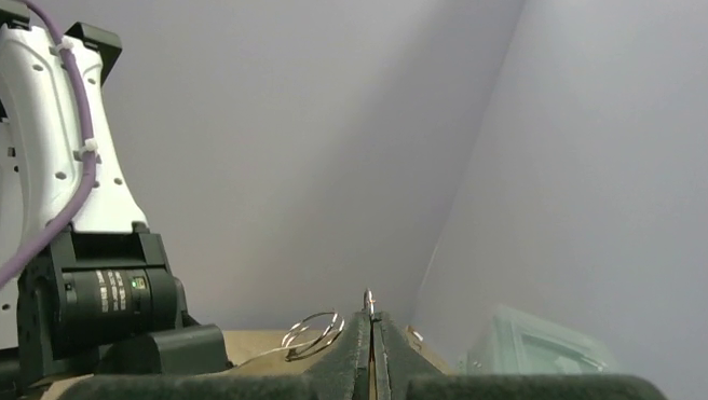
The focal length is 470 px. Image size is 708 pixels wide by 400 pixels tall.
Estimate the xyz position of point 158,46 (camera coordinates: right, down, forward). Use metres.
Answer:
(-0.283, -0.221, 0.699)

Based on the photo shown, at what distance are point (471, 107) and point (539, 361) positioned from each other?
0.605 m

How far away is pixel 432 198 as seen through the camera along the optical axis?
105.0cm

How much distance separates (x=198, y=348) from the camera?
0.228 meters

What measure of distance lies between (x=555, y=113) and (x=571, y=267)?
0.980 feet

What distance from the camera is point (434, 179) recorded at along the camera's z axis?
3.399 ft

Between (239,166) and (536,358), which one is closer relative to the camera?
(536,358)

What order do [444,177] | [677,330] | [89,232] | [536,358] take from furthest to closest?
[444,177] → [677,330] → [536,358] → [89,232]

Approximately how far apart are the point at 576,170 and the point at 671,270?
0.775 feet

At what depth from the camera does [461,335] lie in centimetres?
99.1

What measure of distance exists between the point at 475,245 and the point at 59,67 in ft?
2.728

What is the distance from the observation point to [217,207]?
81.7 cm

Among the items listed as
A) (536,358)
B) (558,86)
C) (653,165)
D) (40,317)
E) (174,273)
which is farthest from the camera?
(558,86)

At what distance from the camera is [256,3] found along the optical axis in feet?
2.450

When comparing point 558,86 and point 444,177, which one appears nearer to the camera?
point 558,86

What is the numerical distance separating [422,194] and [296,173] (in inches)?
12.09

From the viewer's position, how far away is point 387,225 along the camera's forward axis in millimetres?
1012

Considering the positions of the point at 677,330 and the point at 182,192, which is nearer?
the point at 677,330

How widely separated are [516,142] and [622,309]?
15.28 inches

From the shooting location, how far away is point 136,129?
0.720 metres

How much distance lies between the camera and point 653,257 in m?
0.696

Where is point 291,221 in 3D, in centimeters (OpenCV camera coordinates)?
(-11.6, 4.1, 89.4)

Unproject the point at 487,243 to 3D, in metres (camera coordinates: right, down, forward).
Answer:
(0.283, 0.092, 0.977)
